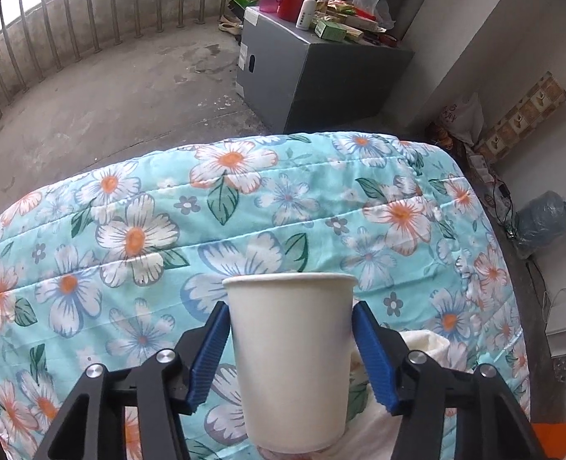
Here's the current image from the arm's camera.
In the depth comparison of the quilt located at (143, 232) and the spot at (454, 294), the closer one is the quilt located at (143, 232).
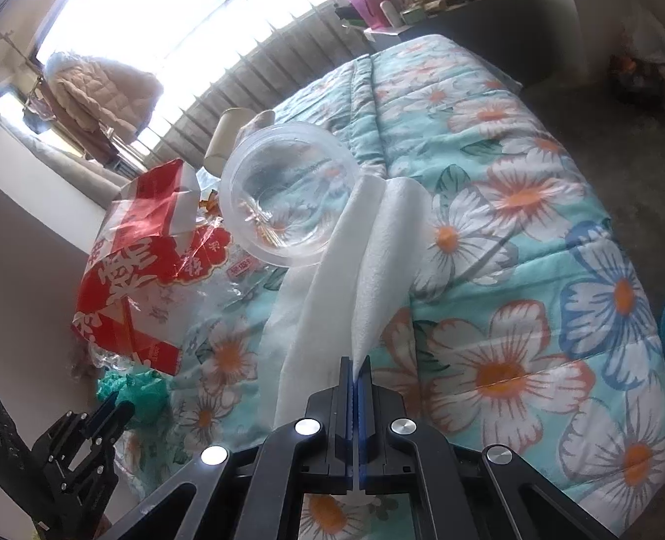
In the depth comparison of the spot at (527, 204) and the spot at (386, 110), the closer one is the spot at (527, 204).
